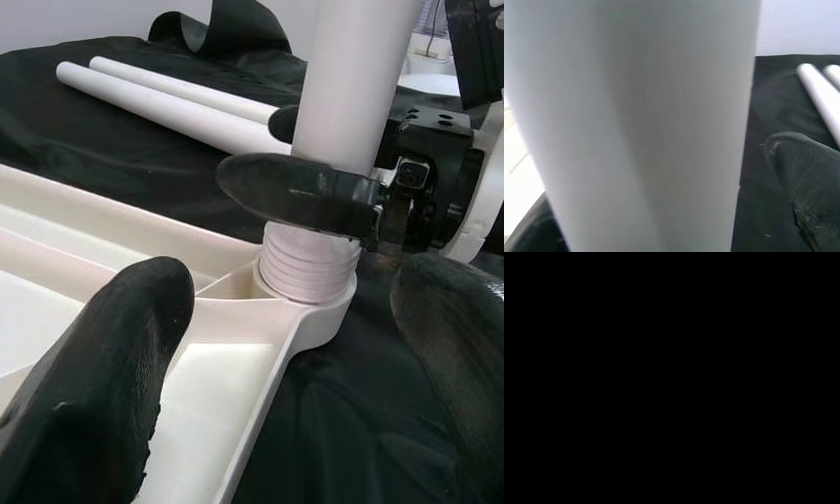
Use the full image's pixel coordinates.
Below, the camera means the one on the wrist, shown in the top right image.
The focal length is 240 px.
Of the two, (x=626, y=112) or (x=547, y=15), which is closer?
(x=626, y=112)

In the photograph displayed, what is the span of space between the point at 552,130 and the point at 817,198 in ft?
0.233

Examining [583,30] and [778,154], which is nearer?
[583,30]

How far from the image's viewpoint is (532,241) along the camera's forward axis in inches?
1.78

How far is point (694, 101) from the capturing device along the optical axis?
0.171 feet

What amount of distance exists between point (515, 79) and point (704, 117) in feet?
0.224

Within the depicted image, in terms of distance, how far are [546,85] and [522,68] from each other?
0.027m

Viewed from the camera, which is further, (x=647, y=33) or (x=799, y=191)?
(x=799, y=191)

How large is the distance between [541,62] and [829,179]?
8.1 cm

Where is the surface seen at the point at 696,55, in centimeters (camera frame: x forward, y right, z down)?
(6.1, 0.6, -1.8)

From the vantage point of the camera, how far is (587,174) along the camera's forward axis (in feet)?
0.157

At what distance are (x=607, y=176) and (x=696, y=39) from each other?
0.040 m

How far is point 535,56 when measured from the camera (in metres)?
0.072

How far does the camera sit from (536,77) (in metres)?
0.066

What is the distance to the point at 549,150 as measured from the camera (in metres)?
0.061

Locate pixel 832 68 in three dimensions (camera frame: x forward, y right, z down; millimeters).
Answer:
(388, 267, -95)

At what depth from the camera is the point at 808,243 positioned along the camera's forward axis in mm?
68

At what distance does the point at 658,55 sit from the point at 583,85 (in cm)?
1.5

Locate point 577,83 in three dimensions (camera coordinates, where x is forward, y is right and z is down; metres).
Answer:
(0.045, -0.018, -0.008)

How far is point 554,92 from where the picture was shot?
5.5 cm

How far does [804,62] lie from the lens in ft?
1.526
